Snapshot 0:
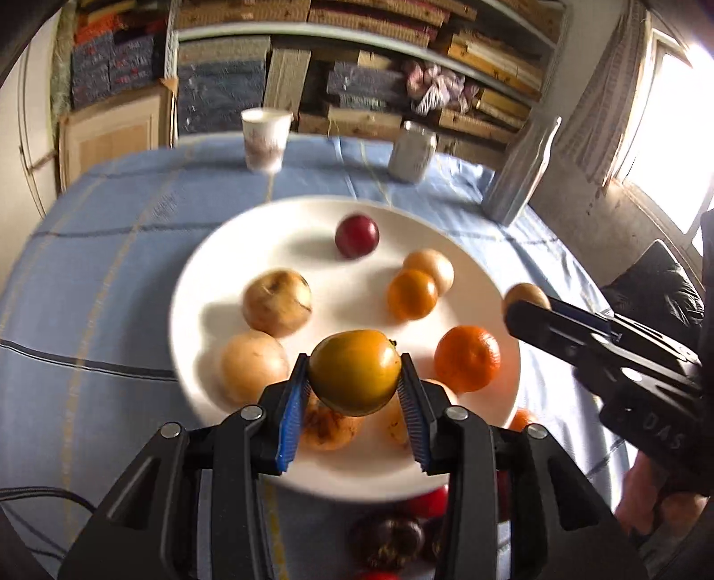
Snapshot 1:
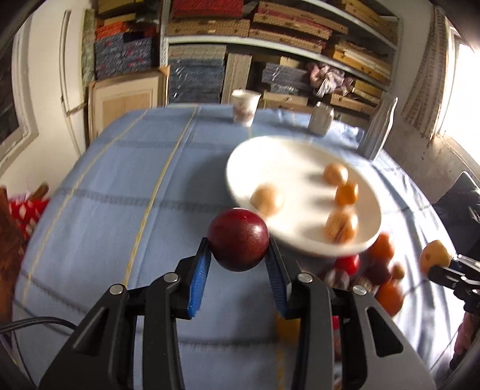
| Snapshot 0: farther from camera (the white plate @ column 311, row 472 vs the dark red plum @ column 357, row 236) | The dark red plum |
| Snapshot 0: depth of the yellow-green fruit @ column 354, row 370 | 9.5 centimeters |
